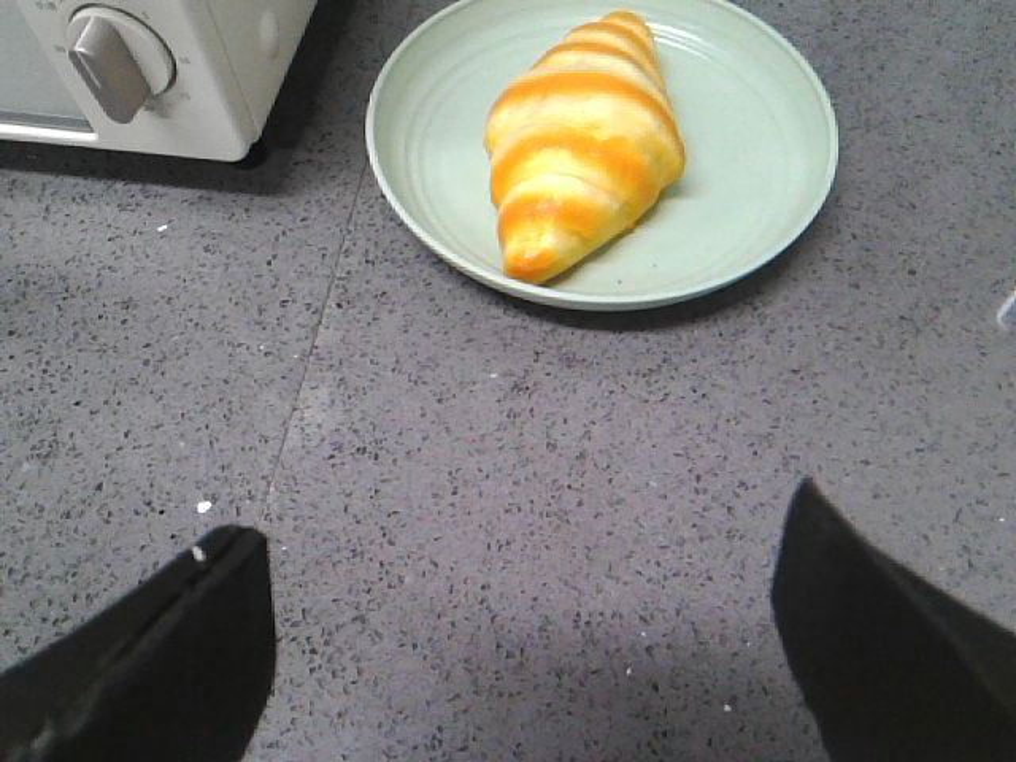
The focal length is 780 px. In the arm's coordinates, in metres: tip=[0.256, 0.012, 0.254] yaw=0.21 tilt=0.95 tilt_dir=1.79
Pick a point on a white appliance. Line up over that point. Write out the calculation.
White appliance: pixel (178, 78)
Spot straight below the gripper: (535, 734)
Error right in the image ≈ -0.120 m
Error up in the image ≈ 0.206 m
Image right, in the arm's axes = (cos(yaw), sin(yaw)) = (cos(0.21), sin(0.21)) = (0.978, 0.208)
Image up, in the arm's axes = (-sin(yaw), cos(yaw)) = (-0.208, 0.978)
Move = error right × image right + error up × image up = -0.120 × (0.978, 0.208) + 0.206 × (-0.208, 0.978) = (-0.160, 0.177) m
Goal = tip + move = (0.256, 0.012) + (-0.160, 0.177) = (0.096, 0.189) m
Length of the move = √((-0.160)² + 0.177²) = 0.239 m
Lined up already (within 0.02 m)? 0.239 ≥ 0.02, so no
